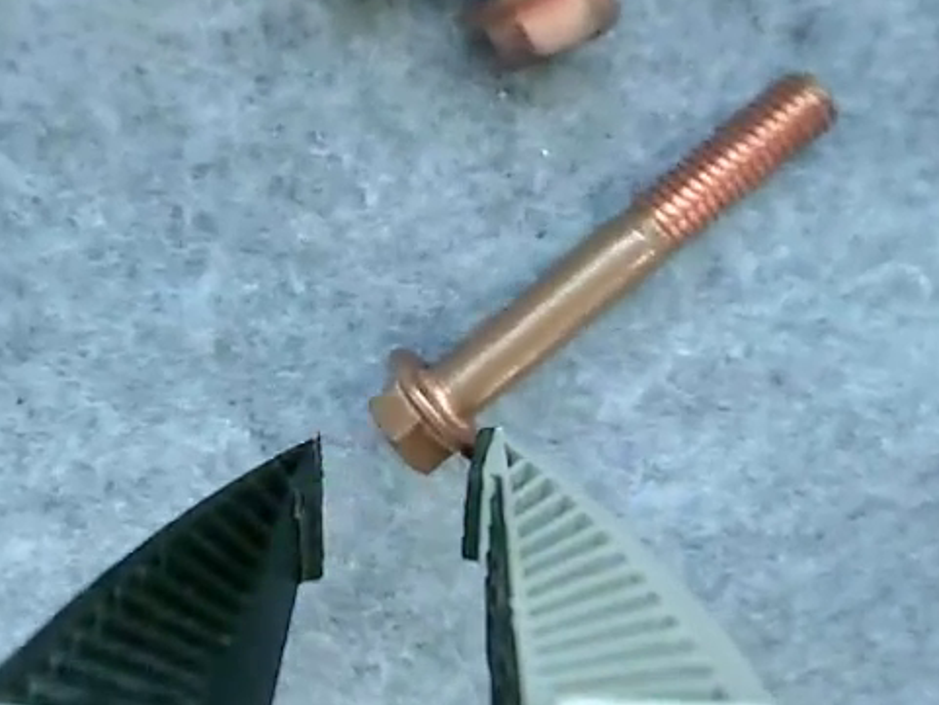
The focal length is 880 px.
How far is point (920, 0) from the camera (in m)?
0.114
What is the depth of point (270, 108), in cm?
12.0
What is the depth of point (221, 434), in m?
0.138
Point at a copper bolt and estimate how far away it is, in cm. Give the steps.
Position in the image: (602, 266)
Edges: (389, 442), (799, 74)
Span in pixels = √((799 - 389)² + (442 - 74)²) = 551 px
True span ≈ 7.4 cm
Depth = focal length · true span / span in pixels = 880 · 7.4 / 551 = 11.8 cm
